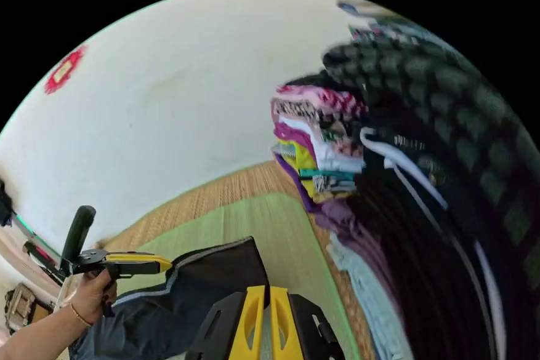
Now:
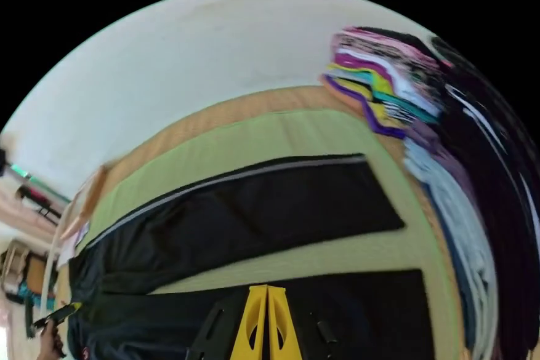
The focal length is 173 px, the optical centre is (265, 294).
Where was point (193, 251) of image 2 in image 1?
[149, 349]
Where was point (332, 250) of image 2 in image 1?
hidden
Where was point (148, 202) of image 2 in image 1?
[125, 295]
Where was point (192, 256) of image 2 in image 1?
[148, 353]
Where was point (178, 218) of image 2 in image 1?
[141, 317]
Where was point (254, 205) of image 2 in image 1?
[188, 315]
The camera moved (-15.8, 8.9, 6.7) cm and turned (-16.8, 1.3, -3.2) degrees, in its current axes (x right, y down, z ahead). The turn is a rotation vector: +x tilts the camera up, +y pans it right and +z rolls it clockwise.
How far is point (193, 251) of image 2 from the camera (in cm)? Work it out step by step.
In image 1: (149, 349)
Lens distortion: too large to triangulate
Estimated depth ≈ 29.5 cm
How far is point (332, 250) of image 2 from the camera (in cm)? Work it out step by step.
In image 1: hidden, so can't triangulate
Estimated depth ≈ 24.2 cm
